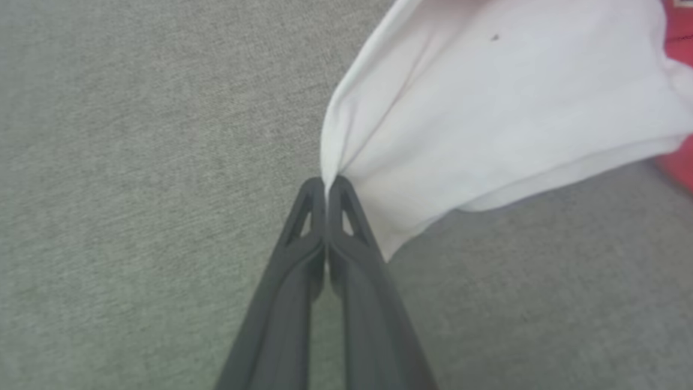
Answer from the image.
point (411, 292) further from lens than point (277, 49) no
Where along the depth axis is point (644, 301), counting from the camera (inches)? 4.2 inches
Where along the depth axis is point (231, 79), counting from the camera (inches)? 5.4 inches
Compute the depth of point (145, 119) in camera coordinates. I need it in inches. 5.3 inches
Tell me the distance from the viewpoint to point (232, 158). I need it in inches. 5.0 inches
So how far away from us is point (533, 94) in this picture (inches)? 4.1 inches
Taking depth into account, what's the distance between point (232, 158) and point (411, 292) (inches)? 2.9 inches
